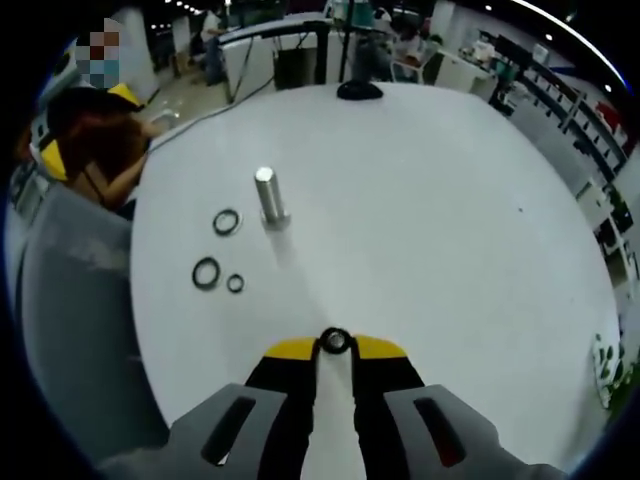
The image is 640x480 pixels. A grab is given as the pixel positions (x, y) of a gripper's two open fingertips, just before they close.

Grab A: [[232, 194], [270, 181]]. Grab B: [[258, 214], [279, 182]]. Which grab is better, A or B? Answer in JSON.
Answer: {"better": "B", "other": "slips"}

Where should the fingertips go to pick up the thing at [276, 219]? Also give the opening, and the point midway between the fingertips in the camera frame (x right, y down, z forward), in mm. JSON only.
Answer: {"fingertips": [[249, 205], [291, 193]], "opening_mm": 41, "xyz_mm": [-52, -41, 188]}

